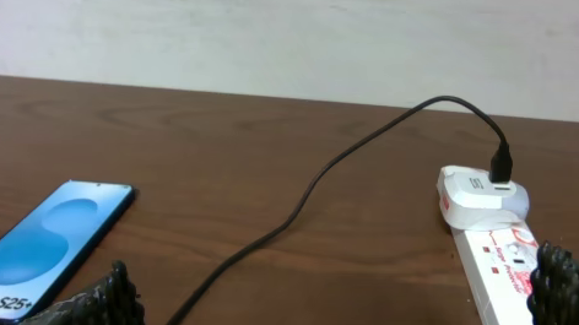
Give the horizontal offset in the image from the fingertips to the white adapter at <483, 206>. (Unit: mm)
Answer: For the fingers to line up with the white adapter at <483, 206>, the hand should shift 130 mm to the right.
By how much, and which way, is the phone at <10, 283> off to the side of the gripper? (Unit: mm)
Answer: To be in line with the phone, the fingertips should slide 229 mm to the left.
How far is the phone from me, looking through this camera? (Unit: mm)
Answer: From the viewpoint of this photo, the phone is 287 mm away.
